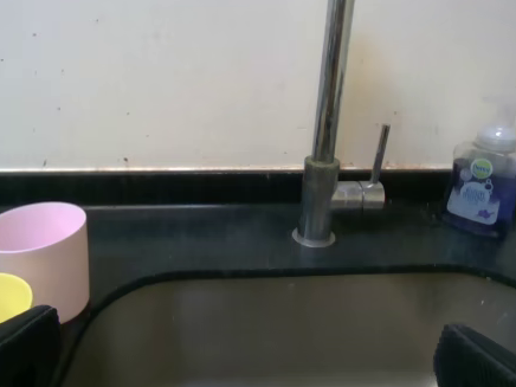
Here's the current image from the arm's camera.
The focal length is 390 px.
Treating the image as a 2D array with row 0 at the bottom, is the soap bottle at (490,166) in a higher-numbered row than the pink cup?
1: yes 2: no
1: yes
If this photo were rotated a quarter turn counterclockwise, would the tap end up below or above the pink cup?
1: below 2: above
2: above
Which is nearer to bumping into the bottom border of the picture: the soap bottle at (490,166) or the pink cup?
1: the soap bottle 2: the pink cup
2: the pink cup
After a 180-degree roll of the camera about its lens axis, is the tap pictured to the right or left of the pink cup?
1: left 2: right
1: left
